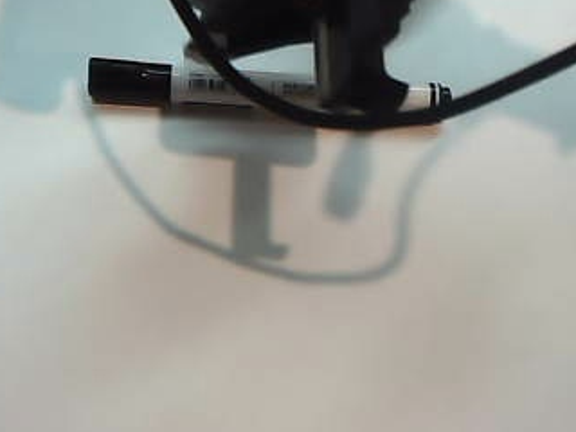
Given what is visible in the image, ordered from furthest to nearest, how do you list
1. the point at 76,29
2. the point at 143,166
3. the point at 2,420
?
1. the point at 76,29
2. the point at 143,166
3. the point at 2,420

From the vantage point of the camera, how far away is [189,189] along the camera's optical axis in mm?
305

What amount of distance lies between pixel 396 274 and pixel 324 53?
127 millimetres

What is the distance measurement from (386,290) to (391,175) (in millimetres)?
48

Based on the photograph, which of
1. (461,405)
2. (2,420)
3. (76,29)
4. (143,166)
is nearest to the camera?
(2,420)

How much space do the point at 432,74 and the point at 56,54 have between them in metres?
0.155

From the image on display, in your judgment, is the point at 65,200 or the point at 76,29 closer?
the point at 65,200

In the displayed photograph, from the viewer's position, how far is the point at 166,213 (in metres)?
0.300

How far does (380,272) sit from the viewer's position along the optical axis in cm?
30.1

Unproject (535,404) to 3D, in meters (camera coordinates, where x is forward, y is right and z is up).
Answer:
(0.287, 0.086, -0.065)

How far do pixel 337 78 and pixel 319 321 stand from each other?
124mm

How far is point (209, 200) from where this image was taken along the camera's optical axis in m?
0.305

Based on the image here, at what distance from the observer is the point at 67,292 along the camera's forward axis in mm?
283

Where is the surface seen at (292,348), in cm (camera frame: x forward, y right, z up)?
(28.5, 0.2, -4.6)

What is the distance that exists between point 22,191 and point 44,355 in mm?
61

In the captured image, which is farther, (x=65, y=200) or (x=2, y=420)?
(x=65, y=200)

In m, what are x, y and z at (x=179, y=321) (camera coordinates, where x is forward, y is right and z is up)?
(0.283, -0.037, -0.036)

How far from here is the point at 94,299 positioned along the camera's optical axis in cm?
28.3

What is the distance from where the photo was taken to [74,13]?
0.333 metres

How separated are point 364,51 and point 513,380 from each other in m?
0.153

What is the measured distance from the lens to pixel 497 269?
12.13 inches

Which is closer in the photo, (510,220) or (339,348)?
(339,348)

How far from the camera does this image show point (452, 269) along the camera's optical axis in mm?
306
